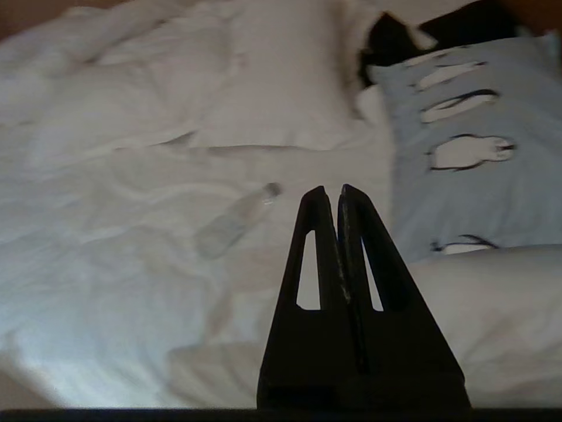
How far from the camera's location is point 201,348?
25.91 inches

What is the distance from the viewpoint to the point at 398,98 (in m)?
0.74

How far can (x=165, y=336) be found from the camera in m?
0.68

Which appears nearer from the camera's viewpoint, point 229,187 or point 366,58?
point 229,187

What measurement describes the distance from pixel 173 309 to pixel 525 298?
0.58 metres

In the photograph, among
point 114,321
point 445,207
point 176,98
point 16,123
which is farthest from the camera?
point 16,123

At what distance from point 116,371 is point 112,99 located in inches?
32.32

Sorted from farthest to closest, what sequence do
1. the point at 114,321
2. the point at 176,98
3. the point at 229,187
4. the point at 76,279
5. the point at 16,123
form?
the point at 16,123, the point at 176,98, the point at 229,187, the point at 76,279, the point at 114,321

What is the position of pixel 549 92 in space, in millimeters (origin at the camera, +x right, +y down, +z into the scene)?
(402, -178, 534)

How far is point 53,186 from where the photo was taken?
116.2 centimetres

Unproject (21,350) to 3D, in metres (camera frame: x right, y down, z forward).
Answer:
(-0.487, 0.263, 0.744)

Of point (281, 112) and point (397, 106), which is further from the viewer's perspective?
point (281, 112)

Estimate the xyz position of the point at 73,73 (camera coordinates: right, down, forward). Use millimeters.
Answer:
(-770, -512, 1464)

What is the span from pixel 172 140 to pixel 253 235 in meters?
0.54

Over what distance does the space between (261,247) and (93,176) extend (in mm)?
652

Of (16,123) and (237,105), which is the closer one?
(237,105)

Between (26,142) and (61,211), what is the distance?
0.56 m

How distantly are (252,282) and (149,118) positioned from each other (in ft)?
2.30

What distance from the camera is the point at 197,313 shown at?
695mm

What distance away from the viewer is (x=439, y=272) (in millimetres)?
505

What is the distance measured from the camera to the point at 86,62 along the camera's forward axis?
4.970 ft

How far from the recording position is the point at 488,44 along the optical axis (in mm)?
702

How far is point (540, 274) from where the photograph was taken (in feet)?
1.54
